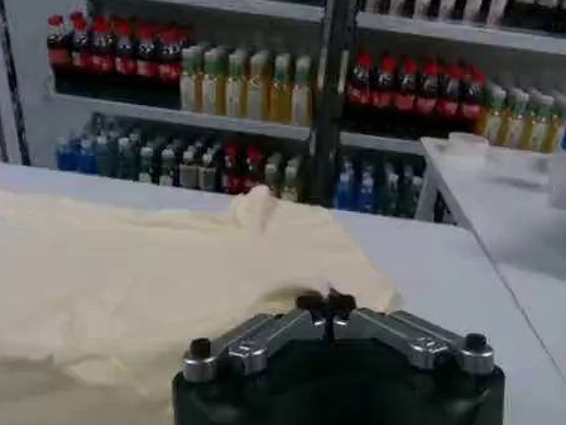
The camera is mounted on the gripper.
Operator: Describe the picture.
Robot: A robot gripper is at a cream cloth on a white table, with shelves of bottled drinks in the background.
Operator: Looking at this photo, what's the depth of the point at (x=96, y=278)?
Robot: 44.4 centimetres.
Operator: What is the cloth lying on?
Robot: The cloth is lying on a white table.
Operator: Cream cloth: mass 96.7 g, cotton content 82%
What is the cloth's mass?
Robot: 96.7 g
